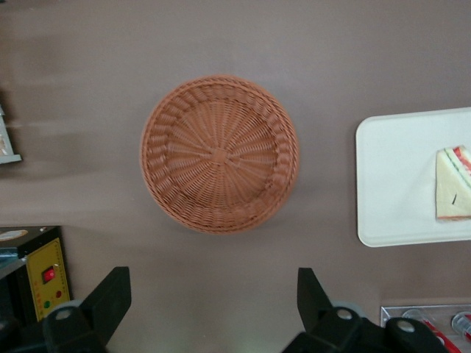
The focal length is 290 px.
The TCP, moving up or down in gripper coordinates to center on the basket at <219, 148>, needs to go 4.6cm up.
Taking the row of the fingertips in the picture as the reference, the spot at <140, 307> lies below it.
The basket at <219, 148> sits 42.1cm from the gripper's fingertips.
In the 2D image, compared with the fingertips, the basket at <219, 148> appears higher.
